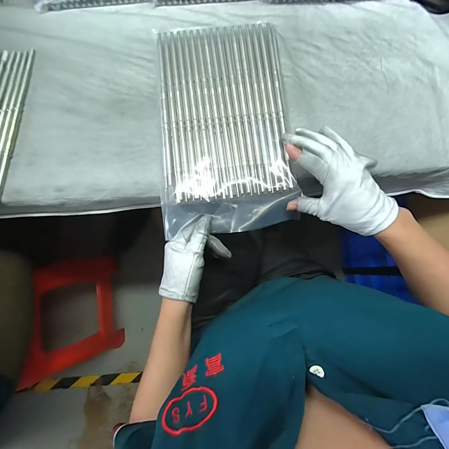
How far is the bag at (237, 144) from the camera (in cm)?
35.4
